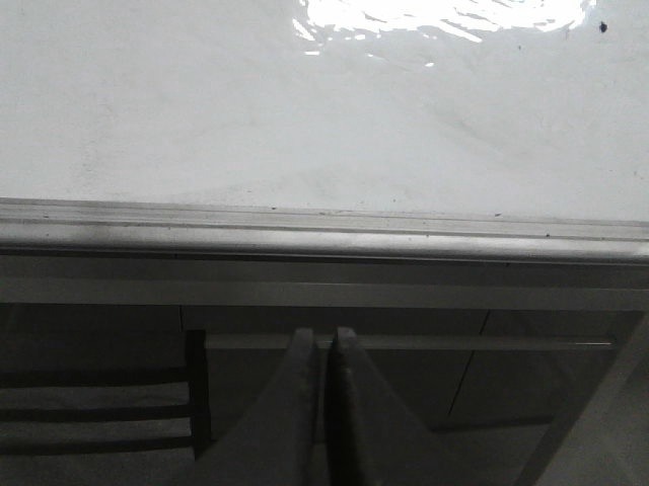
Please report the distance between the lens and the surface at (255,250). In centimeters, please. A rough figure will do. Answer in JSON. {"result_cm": 23}
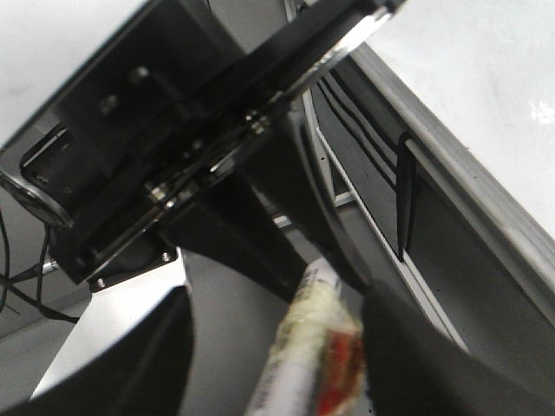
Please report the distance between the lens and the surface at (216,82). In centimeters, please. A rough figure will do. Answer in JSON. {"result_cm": 12}
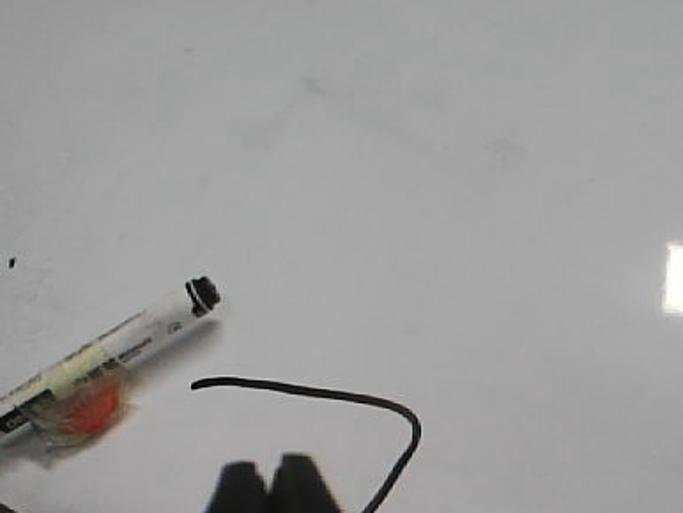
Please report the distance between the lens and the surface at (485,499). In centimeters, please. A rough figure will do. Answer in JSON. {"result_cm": 29}
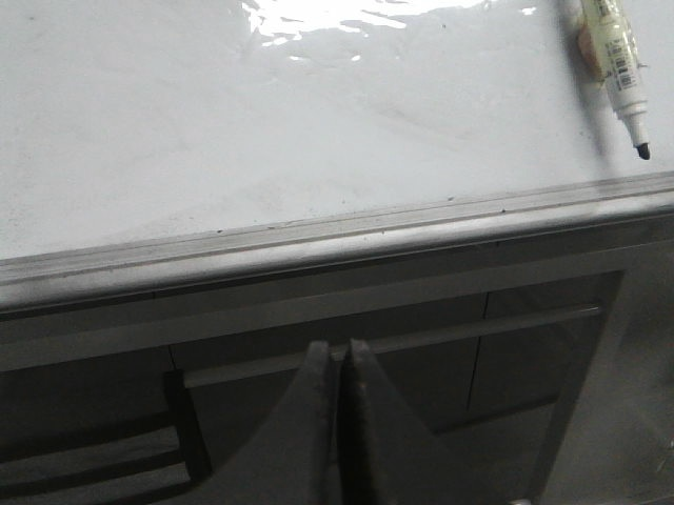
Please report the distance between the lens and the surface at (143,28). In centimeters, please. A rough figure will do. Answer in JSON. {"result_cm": 24}
